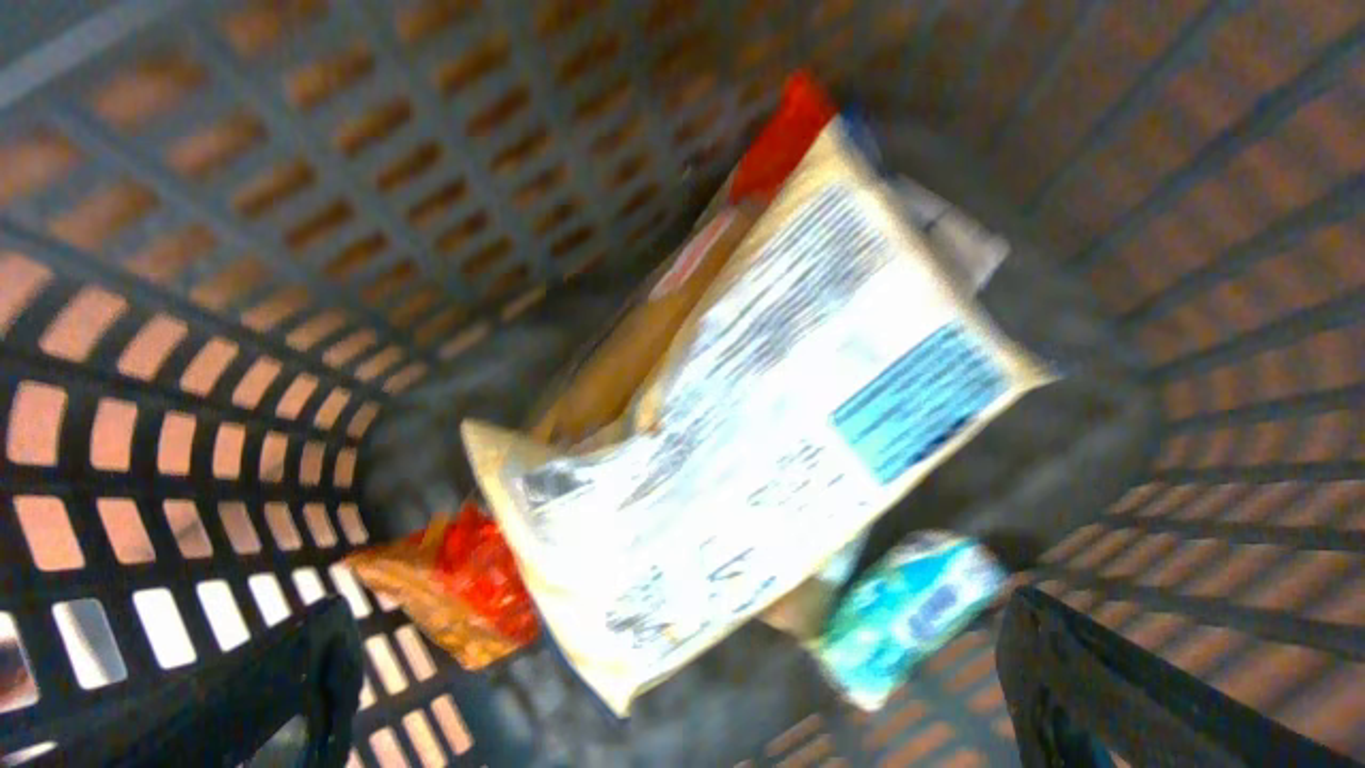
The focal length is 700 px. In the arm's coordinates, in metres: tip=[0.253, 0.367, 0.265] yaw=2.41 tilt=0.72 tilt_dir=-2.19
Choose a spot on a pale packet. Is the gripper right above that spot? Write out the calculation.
Pale packet: at (747, 429)
Where the gripper would land: (725, 591)
Offset right in the image: about 0.010 m
Offset up in the image: about 0.056 m
Image right, in the arm's axes = (cos(yaw), sin(yaw)) = (cos(2.41), sin(2.41)) = (-0.744, 0.668)
Image up, in the arm's axes = (-sin(yaw), cos(yaw)) = (-0.668, -0.744)
Move = offset right * image right + offset up * image up = 0.010 * (-0.744, 0.668) + 0.056 * (-0.668, -0.744) = (-0.045, -0.035) m
Target = tip + move = (0.253, 0.367) + (-0.045, -0.035) = (0.208, 0.332) m
Length of the move = sqrt((-0.045)^2 + (-0.035)^2) = 0.057 m
Lined up (within 0.02 m)? 0.057 >= 0.02, so no
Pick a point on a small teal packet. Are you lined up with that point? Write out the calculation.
Small teal packet: at (907, 609)
Where the gripper would land: (725, 591)
Offset right in the image: about 0.070 m
Offset up in the image: about -0.007 m
Image right, in the arm's axes = (cos(yaw), sin(yaw)) = (cos(2.41), sin(2.41)) = (-0.744, 0.668)
Image up, in the arm's axes = (-sin(yaw), cos(yaw)) = (-0.668, -0.744)
Move = offset right * image right + offset up * image up = 0.070 * (-0.744, 0.668) + (-0.007) * (-0.668, -0.744) = (-0.047, 0.052) m
Target = tip + move = (0.253, 0.367) + (-0.047, 0.052) = (0.206, 0.419) m
Length of the move = sqrt((-0.047)^2 + 0.052^2) = 0.070 m
Lined up (within 0.02 m)? 0.070 >= 0.02, so no
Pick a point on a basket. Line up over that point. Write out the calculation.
Basket: at (195, 321)
Where the gripper would land: (725, 591)
Offset right in the image: about -0.177 m
Offset up in the image: about 0.088 m
Image right, in the arm's axes = (cos(yaw), sin(yaw)) = (cos(2.41), sin(2.41)) = (-0.744, 0.668)
Image up, in the arm's axes = (-sin(yaw), cos(yaw)) = (-0.668, -0.744)
Move = offset right * image right + offset up * image up = -0.177 * (-0.744, 0.668) + 0.088 * (-0.668, -0.744) = (0.073, -0.184) m
Target = tip + move = (0.253, 0.367) + (0.073, -0.184) = (0.326, 0.183) m
Length of the move = sqrt(0.073^2 + (-0.184)^2) = 0.198 m
Lined up already (within 0.02 m)? 0.198 >= 0.02, so no
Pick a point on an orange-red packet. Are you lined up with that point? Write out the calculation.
Orange-red packet: at (459, 587)
Where the gripper would land: (725, 591)
Offset right in the image: about -0.107 m
Offset up in the image: about -0.001 m
Image right, in the arm's axes = (cos(yaw), sin(yaw)) = (cos(2.41), sin(2.41)) = (-0.744, 0.668)
Image up, in the arm's axes = (-sin(yaw), cos(yaw)) = (-0.668, -0.744)
Move = offset right * image right + offset up * image up = -0.107 * (-0.744, 0.668) + (-0.001) * (-0.668, -0.744) = (0.080, -0.071) m
Target = tip + move = (0.253, 0.367) + (0.080, -0.071) = (0.333, 0.296) m
Length of the move = sqrt(0.080^2 + (-0.071)^2) = 0.107 m
Lined up (within 0.02 m)? 0.107 >= 0.02, so no
